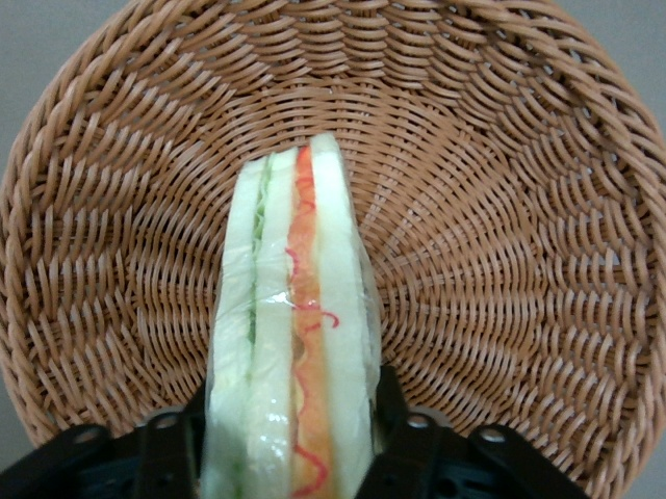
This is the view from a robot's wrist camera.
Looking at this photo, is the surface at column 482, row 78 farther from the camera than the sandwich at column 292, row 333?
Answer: Yes.
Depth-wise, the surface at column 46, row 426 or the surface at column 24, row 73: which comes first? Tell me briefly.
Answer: The surface at column 46, row 426, it seems.
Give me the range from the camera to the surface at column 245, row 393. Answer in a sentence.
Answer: The camera is 122 mm from the surface at column 245, row 393.
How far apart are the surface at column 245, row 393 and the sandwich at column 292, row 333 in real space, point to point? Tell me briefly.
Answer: Looks like 23 mm.
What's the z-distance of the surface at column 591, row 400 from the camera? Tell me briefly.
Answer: 182 mm.
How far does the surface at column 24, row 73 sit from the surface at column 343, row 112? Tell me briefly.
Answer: approx 170 mm
